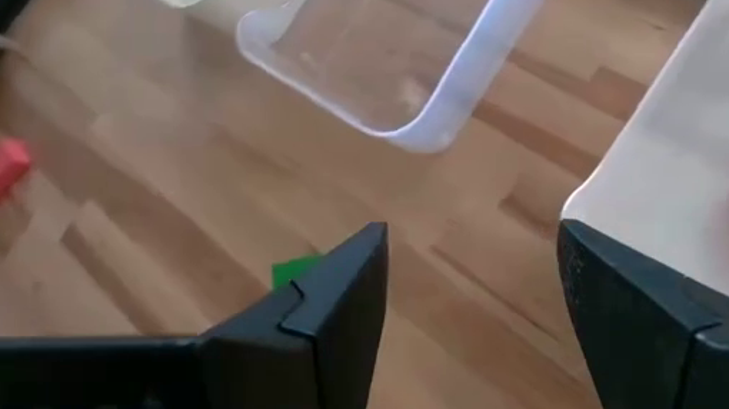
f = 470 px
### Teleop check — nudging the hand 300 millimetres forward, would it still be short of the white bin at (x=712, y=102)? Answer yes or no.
No

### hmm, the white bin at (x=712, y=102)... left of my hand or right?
I'm going with right.

